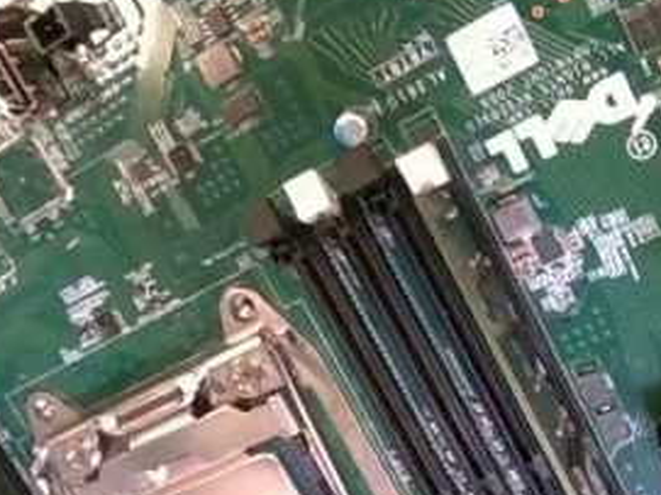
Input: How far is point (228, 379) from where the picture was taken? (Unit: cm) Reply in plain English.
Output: Judging by eye, point (228, 379) is 20cm from the camera.
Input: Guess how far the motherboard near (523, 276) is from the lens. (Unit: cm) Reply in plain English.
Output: Along the camera's viewing axis, the motherboard near (523, 276) is 19cm out.
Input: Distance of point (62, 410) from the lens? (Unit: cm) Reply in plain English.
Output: The distance from the camera to point (62, 410) is 22cm.
